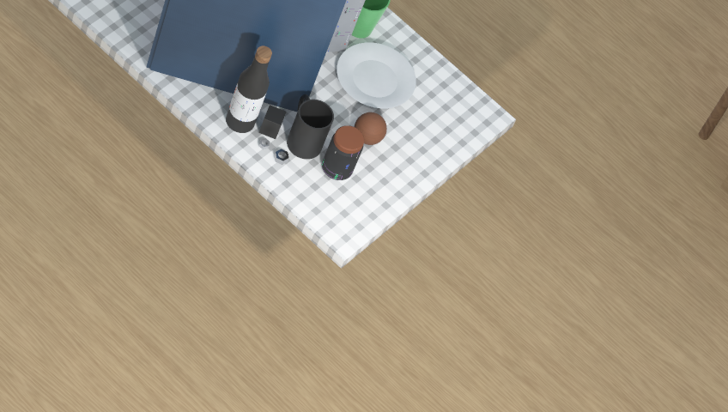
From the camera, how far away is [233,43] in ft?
15.047

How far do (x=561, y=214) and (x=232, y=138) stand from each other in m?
1.224

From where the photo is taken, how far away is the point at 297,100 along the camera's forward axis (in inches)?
185.00

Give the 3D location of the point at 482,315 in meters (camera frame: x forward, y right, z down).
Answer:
(5.394, 0.276, 0.254)

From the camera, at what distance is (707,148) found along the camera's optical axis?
230.08 inches

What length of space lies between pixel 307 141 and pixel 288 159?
2.34 inches

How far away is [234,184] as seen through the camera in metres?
5.425

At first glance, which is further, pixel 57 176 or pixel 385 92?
pixel 57 176

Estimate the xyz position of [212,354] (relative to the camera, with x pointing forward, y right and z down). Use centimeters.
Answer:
(515.7, -33.6, 32.8)

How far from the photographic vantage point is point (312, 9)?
4.468 m

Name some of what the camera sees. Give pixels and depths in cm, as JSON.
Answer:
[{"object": "mug", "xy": [310, 128], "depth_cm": 458.4}, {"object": "ball", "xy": [372, 127], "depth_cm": 467.6}]

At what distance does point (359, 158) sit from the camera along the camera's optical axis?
470.2 cm

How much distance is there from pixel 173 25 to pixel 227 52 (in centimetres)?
12.2

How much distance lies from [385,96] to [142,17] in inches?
20.64

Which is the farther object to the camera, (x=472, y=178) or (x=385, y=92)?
(x=472, y=178)

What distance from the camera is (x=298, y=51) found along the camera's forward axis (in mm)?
4576

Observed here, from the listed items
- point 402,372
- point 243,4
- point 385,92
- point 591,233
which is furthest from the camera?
point 591,233

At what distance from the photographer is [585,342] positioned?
5423mm
